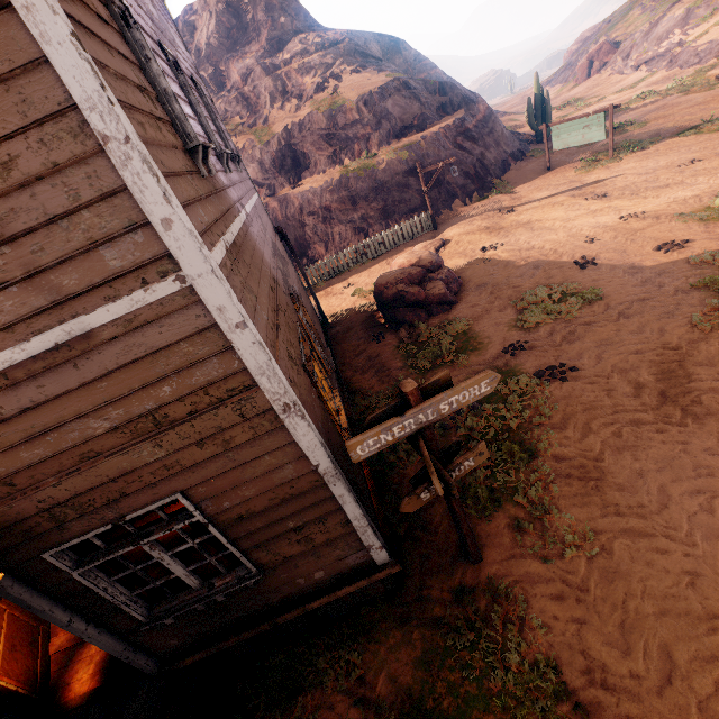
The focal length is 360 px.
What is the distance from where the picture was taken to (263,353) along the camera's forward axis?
112 inches

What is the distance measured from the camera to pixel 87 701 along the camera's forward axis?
4445 millimetres

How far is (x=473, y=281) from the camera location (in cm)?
1194

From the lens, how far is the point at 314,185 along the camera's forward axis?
778 inches

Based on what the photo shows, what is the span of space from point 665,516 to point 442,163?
1512 cm

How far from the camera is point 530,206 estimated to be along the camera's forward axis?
51.5 ft

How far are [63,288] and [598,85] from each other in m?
49.3

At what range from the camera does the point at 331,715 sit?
169 inches

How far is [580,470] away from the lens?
5520mm

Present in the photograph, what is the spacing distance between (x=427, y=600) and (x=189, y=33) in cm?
5074

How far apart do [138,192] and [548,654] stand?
5.81 m

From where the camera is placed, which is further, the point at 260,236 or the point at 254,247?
the point at 260,236

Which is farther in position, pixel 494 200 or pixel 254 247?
pixel 494 200

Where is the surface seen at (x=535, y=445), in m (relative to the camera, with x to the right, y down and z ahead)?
(3.00, 1.47, 6.13)

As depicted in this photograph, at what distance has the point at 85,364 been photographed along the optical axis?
2.64 meters

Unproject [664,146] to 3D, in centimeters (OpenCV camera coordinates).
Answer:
(1339, -935, 1578)

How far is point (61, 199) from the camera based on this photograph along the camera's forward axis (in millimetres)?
2152

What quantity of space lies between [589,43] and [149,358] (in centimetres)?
6409

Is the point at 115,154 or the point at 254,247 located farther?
the point at 254,247

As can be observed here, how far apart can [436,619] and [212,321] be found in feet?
15.2

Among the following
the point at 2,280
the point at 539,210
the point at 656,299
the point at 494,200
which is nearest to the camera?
the point at 2,280

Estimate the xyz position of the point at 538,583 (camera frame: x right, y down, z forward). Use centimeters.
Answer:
(227, 284, 456)

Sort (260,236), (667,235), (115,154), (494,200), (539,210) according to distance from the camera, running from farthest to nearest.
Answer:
(494,200) > (539,210) > (667,235) > (260,236) > (115,154)
